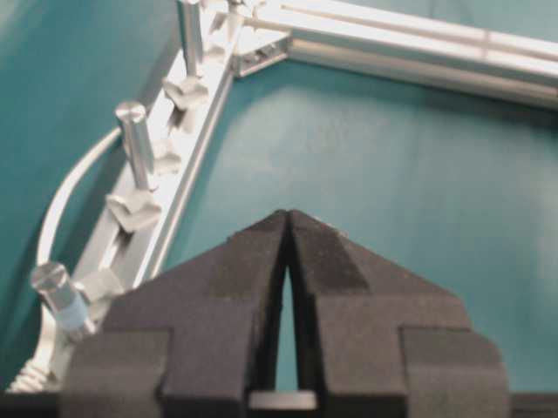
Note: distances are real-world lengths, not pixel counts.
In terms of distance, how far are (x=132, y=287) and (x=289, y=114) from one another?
0.266 metres

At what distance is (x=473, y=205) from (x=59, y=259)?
22.9 cm

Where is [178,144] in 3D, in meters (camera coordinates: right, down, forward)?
(-0.048, -0.032, 0.291)

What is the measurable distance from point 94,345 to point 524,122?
0.340m

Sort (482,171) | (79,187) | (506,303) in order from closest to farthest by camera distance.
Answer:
(506,303)
(79,187)
(482,171)

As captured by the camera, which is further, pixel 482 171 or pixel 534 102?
pixel 534 102

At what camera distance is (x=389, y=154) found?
13.24 inches

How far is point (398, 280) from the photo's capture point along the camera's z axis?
105 mm

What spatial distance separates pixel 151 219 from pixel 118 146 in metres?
0.083

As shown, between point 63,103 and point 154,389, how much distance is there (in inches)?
11.68

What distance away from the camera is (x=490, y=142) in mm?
347

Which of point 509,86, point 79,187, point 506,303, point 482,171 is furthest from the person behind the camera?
point 509,86

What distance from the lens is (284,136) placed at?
0.339m

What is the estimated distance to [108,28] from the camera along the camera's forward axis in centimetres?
38.7

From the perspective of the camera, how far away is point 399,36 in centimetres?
35.7

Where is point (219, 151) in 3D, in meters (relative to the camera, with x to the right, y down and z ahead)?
(-0.030, -0.032, 0.329)

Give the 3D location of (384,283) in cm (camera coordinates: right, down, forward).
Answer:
(2.1, 1.5, 10.3)

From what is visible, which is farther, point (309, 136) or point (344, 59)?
point (344, 59)

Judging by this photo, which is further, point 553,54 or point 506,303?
point 553,54

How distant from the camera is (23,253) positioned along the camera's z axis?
0.925 feet

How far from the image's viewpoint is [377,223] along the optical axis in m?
0.308

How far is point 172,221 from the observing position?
284mm

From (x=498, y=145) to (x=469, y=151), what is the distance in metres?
0.020
